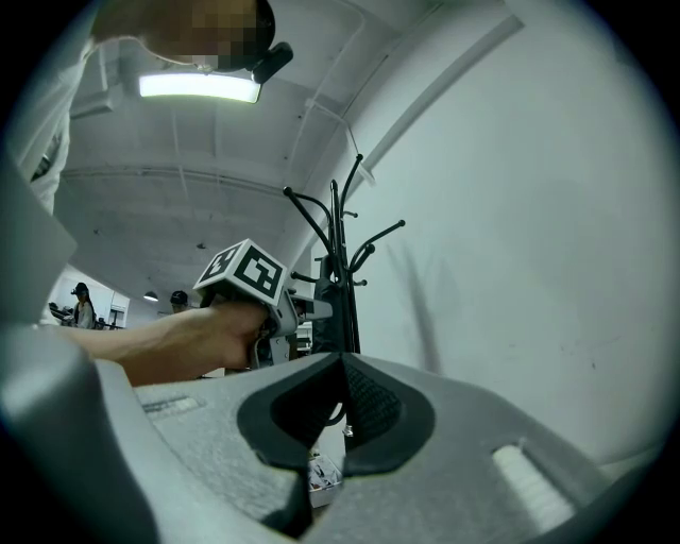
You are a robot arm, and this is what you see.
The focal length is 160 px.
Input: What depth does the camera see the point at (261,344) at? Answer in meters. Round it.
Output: Depth: 0.17 meters.
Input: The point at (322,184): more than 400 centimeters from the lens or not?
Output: No
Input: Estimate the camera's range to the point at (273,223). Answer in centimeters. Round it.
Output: Around 342 centimeters.
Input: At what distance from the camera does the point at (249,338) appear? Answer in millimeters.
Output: The camera is 161 millimeters from the point at (249,338).
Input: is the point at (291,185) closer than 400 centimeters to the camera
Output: Yes
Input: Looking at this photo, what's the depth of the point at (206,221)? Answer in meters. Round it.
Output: Somewhere near 2.94 meters.
